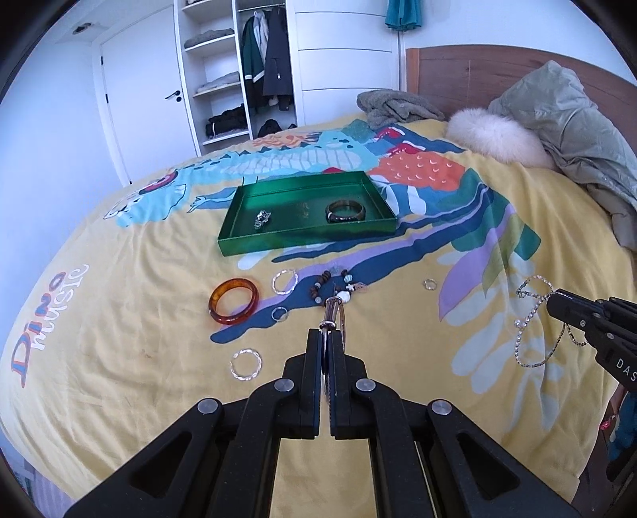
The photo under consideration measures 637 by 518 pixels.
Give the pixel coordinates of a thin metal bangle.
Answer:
[333,312]

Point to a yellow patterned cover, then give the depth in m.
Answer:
[120, 318], 0.300 m

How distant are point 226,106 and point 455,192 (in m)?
1.982

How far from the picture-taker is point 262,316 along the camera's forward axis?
0.304 metres

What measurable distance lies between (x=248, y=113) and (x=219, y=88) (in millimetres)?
291

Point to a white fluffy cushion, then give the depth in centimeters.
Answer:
(500,137), 39.3 centimeters

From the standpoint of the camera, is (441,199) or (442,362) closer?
(442,362)

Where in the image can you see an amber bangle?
[234,301]

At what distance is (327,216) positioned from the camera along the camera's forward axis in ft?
1.478

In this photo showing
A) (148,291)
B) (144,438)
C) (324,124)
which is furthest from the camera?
(324,124)

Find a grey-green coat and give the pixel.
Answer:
(573, 131)

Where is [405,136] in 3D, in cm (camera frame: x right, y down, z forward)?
(26.6, -44.4, 68.9)

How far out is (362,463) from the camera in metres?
0.175

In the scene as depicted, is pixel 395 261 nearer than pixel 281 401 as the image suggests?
No

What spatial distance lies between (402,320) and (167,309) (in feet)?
1.109

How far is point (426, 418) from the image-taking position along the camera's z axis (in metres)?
0.061

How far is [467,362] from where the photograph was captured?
0.230 meters

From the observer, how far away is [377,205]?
47.5cm

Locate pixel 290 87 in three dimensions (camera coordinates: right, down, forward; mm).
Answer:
(-219, -1179, 1239)

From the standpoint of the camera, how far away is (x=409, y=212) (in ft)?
1.451

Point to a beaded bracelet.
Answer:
(332, 287)

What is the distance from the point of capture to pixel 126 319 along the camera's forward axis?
0.299 metres

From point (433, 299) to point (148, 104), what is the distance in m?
2.530
